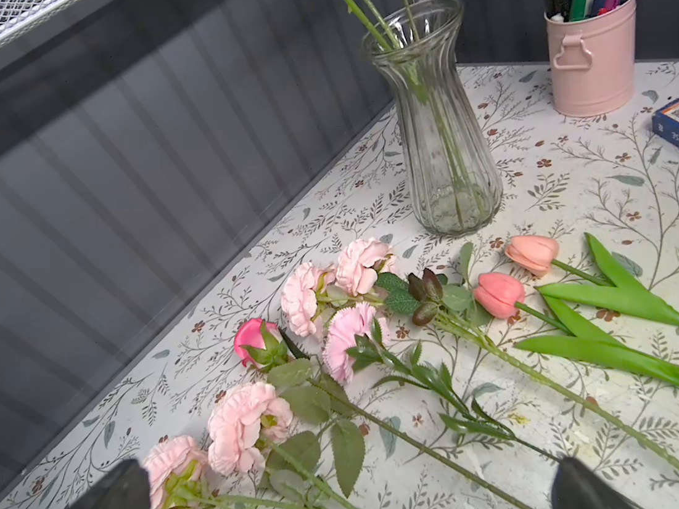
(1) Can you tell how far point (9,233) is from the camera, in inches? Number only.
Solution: 18.7
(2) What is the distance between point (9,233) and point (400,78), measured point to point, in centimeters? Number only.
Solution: 45.9
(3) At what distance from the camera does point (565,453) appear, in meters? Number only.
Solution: 0.295
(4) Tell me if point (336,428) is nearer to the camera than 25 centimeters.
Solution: no
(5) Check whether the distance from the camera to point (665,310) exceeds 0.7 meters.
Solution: no
